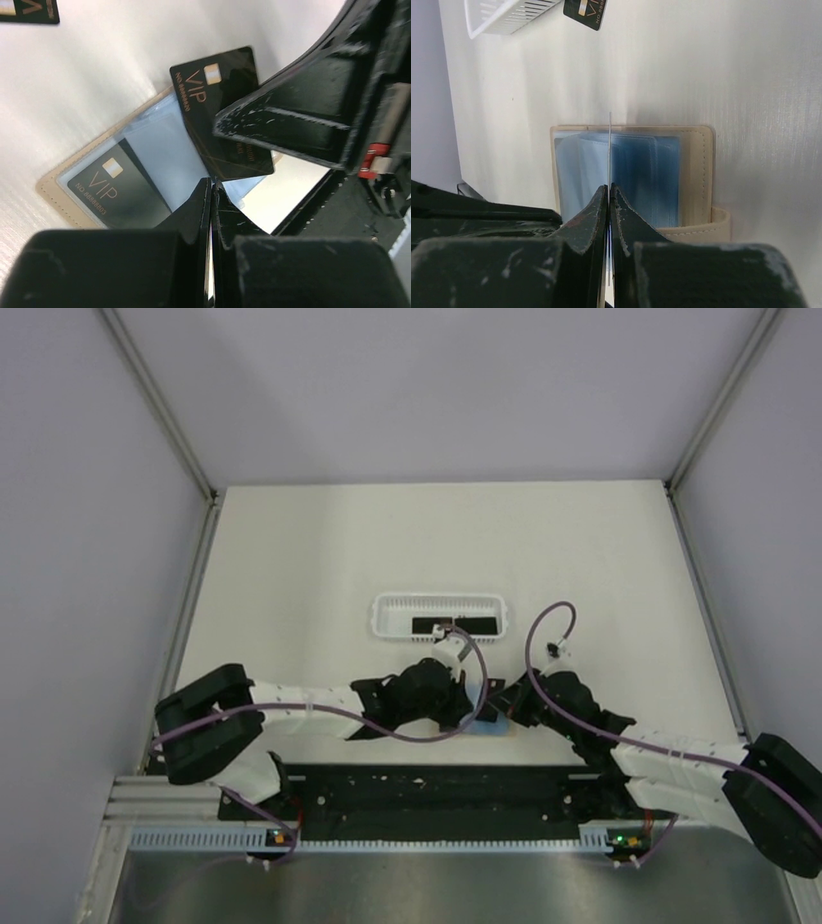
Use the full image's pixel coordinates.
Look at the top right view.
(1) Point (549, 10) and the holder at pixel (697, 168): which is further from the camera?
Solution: point (549, 10)
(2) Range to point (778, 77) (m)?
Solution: 0.100
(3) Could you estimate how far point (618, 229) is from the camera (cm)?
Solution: 8.3
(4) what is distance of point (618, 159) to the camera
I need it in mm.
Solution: 165
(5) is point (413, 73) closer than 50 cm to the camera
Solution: No.
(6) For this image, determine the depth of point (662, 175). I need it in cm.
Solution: 14.6
